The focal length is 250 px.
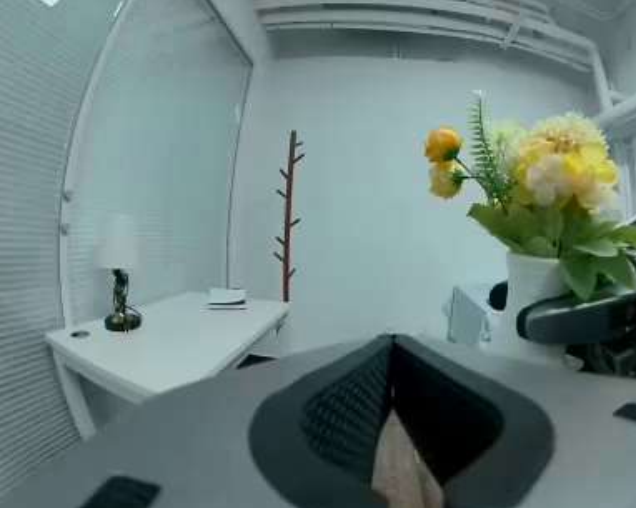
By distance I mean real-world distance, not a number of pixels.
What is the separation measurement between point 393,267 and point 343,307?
1.214ft

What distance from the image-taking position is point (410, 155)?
1274 mm

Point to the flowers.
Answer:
(543,184)

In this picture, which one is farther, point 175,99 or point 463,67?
point 463,67

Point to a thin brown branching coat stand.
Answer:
(292, 219)

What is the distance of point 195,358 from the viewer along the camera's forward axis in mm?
553

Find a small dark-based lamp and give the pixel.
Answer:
[120,270]

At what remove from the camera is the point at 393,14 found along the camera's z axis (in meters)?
1.002

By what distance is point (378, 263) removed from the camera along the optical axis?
138.9 centimetres

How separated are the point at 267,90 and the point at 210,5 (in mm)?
638

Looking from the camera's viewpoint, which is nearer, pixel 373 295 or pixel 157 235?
pixel 157 235

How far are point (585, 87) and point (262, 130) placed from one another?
2413 mm

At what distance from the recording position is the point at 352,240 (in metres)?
1.401

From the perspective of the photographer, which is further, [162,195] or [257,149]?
[257,149]

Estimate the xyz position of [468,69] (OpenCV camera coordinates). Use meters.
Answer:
(0.897, -1.161, 1.111)

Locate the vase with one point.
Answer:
[533,282]

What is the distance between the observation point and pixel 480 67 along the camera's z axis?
1.090 metres

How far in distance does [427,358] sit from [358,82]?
63.13 inches

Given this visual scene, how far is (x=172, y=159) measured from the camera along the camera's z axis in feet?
3.031

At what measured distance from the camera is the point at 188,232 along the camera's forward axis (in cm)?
111.5

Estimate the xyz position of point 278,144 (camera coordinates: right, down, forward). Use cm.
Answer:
(-25.2, -63.6, 142.2)
